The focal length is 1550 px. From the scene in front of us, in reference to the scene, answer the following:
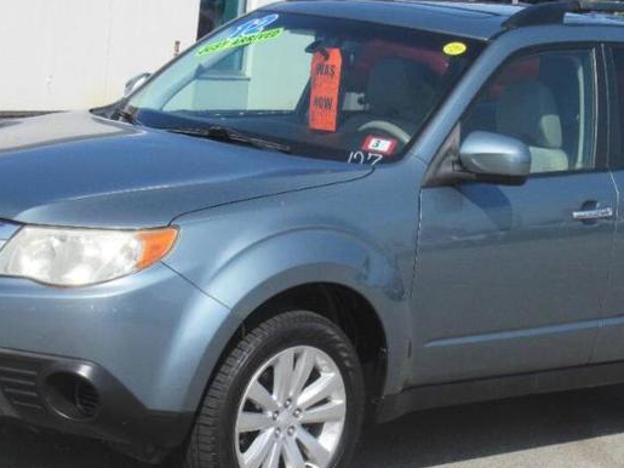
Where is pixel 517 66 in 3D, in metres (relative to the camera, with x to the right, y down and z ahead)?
(0.82, -0.66, 6.14)

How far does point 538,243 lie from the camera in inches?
237

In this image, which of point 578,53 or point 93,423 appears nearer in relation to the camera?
point 93,423

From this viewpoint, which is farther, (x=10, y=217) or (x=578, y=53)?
(x=578, y=53)

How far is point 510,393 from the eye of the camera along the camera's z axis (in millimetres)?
6202

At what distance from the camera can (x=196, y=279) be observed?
16.2 feet

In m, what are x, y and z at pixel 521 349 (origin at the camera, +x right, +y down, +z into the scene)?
(0.83, 0.46, 6.12)

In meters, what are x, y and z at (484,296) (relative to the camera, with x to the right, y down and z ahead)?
(0.65, 0.24, 5.87)

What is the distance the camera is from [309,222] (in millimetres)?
5264

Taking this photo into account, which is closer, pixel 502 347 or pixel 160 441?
pixel 160 441

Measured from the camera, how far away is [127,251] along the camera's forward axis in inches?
192

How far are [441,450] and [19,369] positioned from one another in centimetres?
229

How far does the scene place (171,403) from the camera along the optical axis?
4.91m

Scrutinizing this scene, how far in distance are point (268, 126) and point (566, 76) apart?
4.24 feet

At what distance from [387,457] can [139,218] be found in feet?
6.33

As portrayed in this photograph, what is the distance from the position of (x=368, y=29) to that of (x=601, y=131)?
1057 mm

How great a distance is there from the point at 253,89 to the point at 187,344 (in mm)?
1759

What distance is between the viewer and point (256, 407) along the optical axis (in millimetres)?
5226

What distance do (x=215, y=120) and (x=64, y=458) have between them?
1460 mm

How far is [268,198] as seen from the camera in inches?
206

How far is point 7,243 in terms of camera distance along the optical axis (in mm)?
4899
